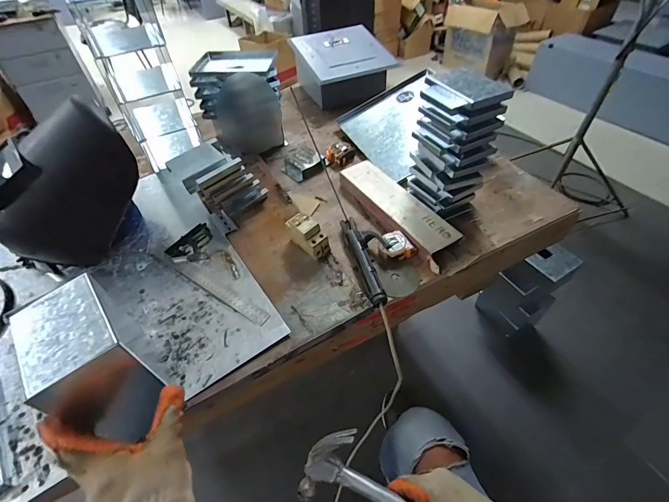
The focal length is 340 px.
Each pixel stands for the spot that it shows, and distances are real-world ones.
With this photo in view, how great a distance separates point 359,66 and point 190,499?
1075mm

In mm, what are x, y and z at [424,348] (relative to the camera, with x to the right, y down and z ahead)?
(314, 338, 1164)

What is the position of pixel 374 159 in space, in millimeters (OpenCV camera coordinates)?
(99, -229, 841)

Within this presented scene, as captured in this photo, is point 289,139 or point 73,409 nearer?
point 73,409

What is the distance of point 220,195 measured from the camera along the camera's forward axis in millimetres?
674

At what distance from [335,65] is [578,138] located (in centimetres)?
115.4

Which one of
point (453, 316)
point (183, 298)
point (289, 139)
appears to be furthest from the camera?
point (453, 316)

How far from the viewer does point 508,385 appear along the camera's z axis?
3.520 ft

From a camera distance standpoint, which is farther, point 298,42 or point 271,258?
point 298,42

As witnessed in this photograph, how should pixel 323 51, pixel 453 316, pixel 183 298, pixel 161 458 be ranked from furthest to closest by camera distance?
1. pixel 453 316
2. pixel 323 51
3. pixel 183 298
4. pixel 161 458

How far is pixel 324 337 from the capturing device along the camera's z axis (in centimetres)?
53.6

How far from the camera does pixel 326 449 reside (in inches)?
18.96

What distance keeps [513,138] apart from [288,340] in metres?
2.26

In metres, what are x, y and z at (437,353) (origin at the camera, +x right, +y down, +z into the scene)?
(0.355, 0.353, 1.156)

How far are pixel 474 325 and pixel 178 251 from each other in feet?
3.40

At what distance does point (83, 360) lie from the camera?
333 millimetres

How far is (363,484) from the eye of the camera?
480 mm

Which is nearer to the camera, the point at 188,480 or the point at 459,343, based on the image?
the point at 188,480

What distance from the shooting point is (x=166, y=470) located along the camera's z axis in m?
0.35

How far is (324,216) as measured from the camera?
73.5 centimetres

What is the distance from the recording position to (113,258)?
65.2 cm

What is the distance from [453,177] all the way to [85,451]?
64.7cm

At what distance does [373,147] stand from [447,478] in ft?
2.34
